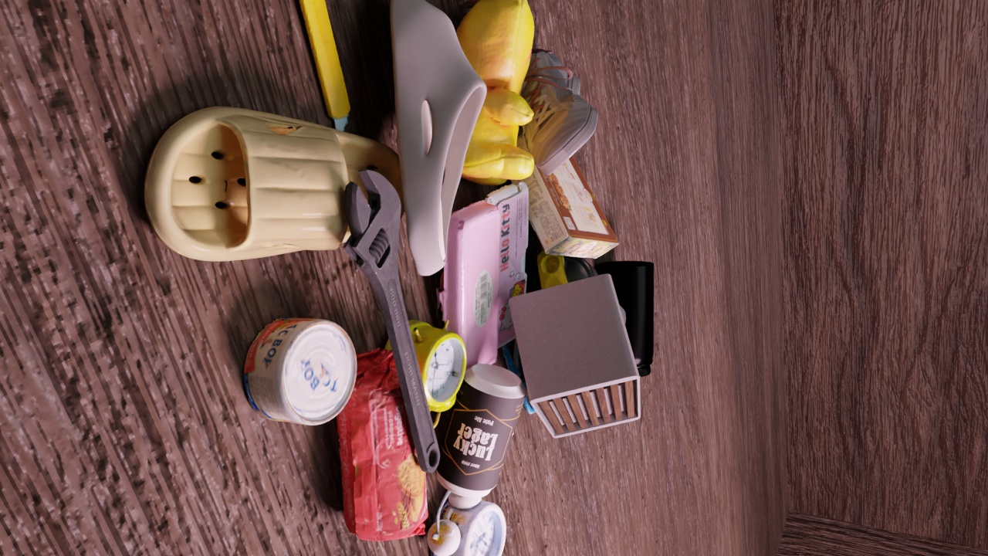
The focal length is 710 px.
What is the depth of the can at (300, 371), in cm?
57.4
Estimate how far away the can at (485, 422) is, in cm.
75.6
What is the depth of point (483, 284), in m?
0.77
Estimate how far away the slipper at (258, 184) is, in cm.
55.7
